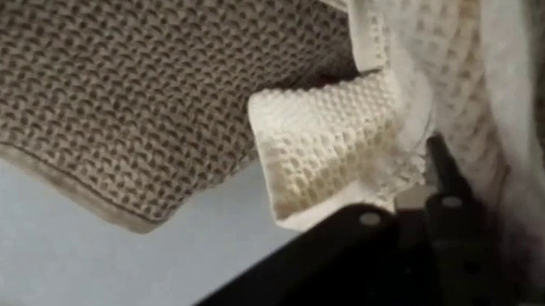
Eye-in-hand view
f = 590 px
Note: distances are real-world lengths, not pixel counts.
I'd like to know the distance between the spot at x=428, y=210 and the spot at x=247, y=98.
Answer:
Approx. 9.7 centimeters.
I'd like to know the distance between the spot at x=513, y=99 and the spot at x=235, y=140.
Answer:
Approx. 11.0 centimeters.
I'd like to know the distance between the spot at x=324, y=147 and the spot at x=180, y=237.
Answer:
Approx. 10.6 centimeters.
